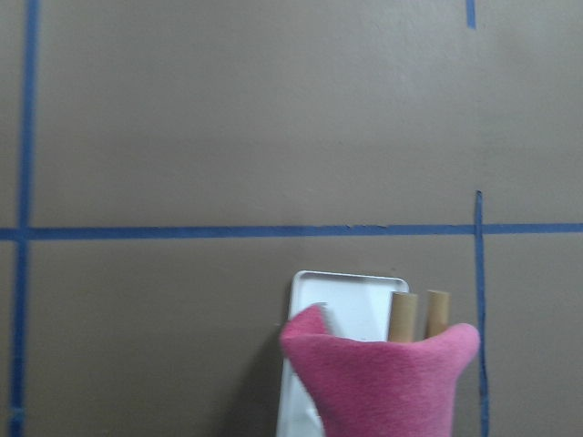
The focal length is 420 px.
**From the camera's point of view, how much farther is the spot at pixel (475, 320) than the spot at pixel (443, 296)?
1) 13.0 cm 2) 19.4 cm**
1)

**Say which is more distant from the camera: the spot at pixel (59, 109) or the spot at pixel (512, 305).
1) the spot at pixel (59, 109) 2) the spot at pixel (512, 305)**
2)

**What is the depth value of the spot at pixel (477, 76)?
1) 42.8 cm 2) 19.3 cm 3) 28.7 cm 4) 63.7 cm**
1)

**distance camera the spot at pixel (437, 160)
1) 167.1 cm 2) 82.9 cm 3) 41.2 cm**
3)

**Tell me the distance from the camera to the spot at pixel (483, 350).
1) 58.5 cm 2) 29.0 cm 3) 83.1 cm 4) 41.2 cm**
4)

